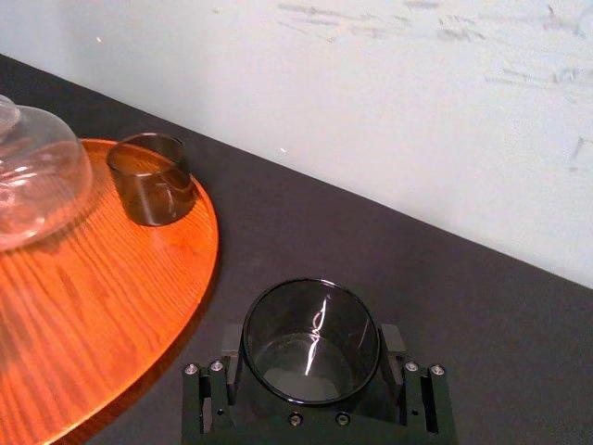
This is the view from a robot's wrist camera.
1. Tell me which of pixel (x=350, y=312) and pixel (x=182, y=132) is more distant from the lens.
pixel (x=182, y=132)
2. What's the distance from my viewpoint to pixel (x=37, y=80) (inches)?
22.0
3. Taking 20 inches as the threshold, is pixel (x=96, y=154) beyond it from the camera?
no
4. Need the closer of pixel (x=520, y=336) and pixel (x=172, y=224) to the camera.
pixel (x=520, y=336)
5. how far pixel (x=428, y=39) from pixel (x=37, y=80)
In inches, please.
22.9
6. Checking: how far is pixel (x=428, y=39) from my camera right now (inches)?
10.9
